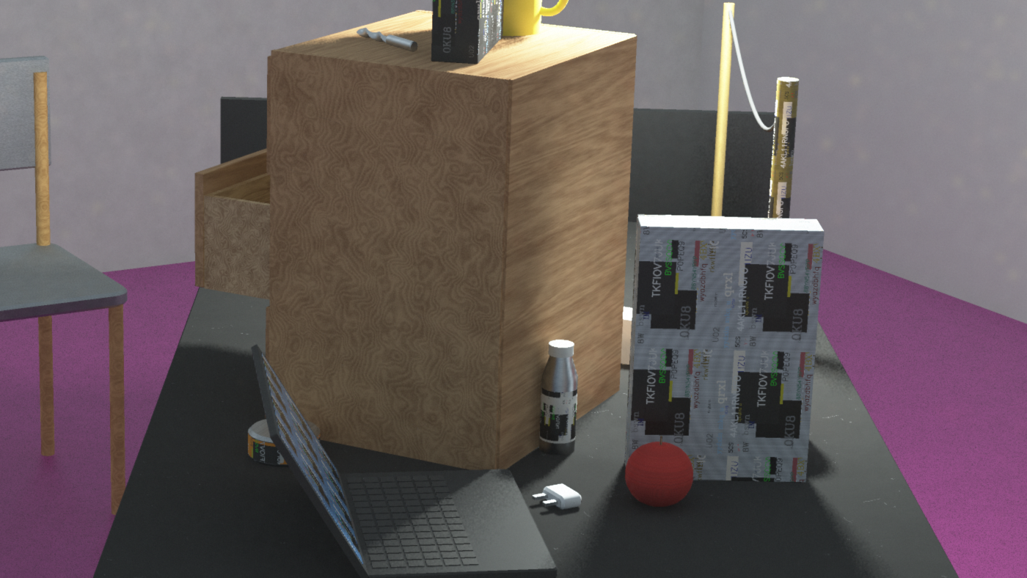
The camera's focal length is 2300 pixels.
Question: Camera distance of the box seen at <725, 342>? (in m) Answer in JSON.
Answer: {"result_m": 2.65}

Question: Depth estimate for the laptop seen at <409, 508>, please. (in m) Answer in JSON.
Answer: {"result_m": 2.54}

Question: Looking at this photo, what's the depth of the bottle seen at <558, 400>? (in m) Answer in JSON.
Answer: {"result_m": 2.74}

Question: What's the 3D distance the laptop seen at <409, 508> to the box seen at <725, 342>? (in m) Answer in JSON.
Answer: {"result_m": 0.42}

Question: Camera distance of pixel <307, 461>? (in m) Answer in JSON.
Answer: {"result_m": 2.41}

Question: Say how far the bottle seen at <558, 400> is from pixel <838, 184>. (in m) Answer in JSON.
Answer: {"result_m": 4.05}

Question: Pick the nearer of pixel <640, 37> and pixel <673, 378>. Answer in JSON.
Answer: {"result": "pixel <673, 378>"}

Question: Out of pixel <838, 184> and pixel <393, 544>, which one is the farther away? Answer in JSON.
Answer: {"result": "pixel <838, 184>"}

